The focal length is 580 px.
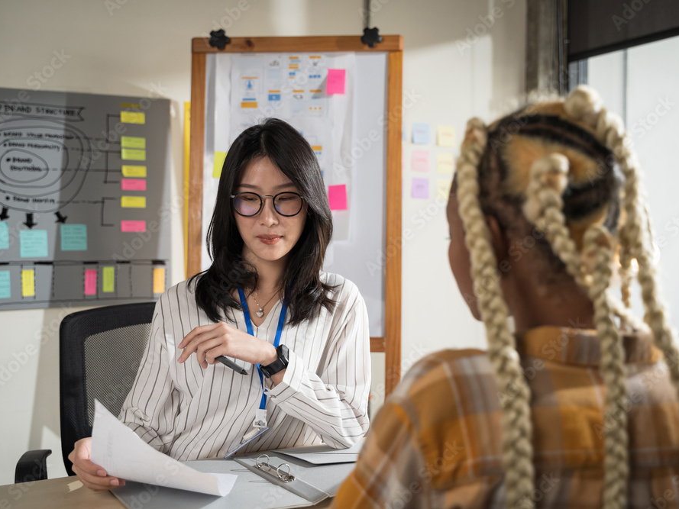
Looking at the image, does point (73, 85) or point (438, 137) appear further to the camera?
point (438, 137)

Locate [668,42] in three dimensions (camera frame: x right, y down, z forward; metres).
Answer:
(1.45, -0.93, 2.57)

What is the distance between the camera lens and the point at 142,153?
8.59 ft

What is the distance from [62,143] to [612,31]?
2.56 meters

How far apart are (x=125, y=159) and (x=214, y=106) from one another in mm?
523

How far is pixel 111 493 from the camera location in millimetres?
1069

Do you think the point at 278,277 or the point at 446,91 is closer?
the point at 278,277

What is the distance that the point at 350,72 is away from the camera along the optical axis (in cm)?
245

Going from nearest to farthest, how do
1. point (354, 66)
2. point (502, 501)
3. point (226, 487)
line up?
point (502, 501), point (226, 487), point (354, 66)

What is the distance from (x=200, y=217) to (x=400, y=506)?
6.29 feet

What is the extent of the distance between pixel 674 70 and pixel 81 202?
8.79 ft

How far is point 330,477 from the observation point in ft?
3.72

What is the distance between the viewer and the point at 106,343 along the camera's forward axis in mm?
1697

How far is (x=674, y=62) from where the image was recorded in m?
2.56

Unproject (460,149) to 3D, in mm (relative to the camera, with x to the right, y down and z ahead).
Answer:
(140, -122, 669)

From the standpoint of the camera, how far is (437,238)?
3.09 m

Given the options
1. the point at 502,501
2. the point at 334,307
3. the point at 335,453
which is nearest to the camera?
the point at 502,501

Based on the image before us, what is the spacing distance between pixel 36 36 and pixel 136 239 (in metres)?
0.97

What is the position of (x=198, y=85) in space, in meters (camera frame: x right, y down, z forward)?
(-0.59, -0.70, 2.38)

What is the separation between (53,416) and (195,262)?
984mm

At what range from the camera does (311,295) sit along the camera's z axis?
1555mm

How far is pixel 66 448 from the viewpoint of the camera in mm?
1579

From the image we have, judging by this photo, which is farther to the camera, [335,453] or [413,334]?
[413,334]
